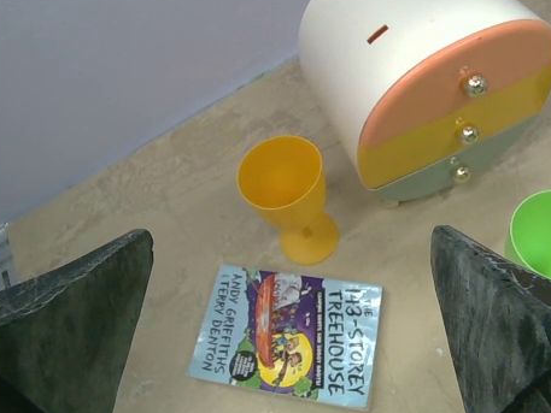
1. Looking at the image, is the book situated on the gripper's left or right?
Left
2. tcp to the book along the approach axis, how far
About 12.3 cm
